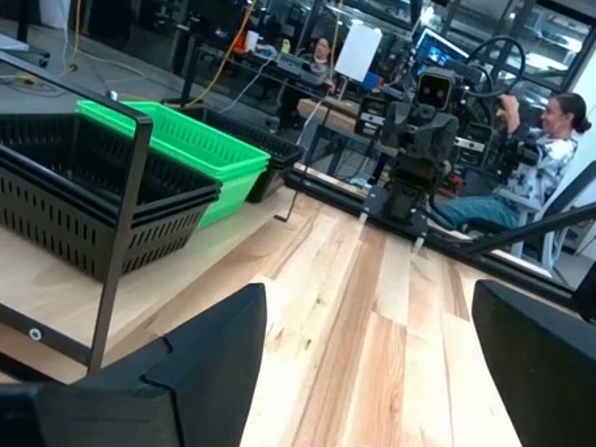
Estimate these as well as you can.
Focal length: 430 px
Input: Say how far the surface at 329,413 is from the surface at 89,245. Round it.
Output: roughly 0.21 m
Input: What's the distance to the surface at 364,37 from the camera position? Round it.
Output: Roughly 2.06 m from the viewpoint.
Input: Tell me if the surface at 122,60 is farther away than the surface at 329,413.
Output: Yes.
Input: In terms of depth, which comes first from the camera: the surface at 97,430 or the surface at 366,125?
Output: Pretty sure it's the surface at 97,430.
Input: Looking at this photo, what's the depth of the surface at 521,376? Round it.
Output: The surface at 521,376 sits about 0.08 m away.
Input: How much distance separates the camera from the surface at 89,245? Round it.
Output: Close to 0.28 m.
